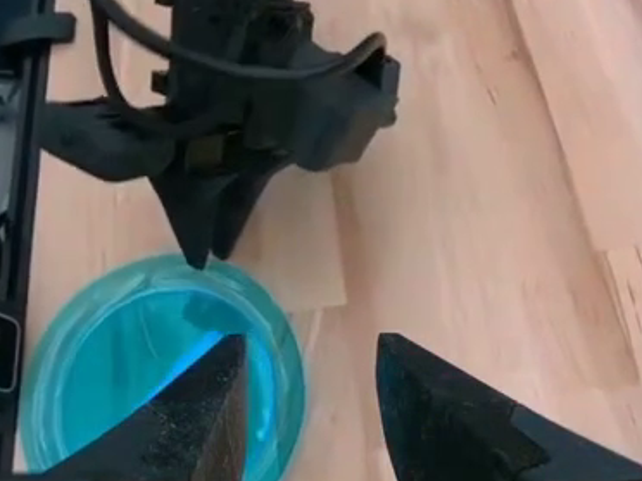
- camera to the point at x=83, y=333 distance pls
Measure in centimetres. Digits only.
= 31.3
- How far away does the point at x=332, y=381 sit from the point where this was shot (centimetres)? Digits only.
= 29.8
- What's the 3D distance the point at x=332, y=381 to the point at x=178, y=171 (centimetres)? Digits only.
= 13.6
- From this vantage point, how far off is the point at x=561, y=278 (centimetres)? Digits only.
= 31.5
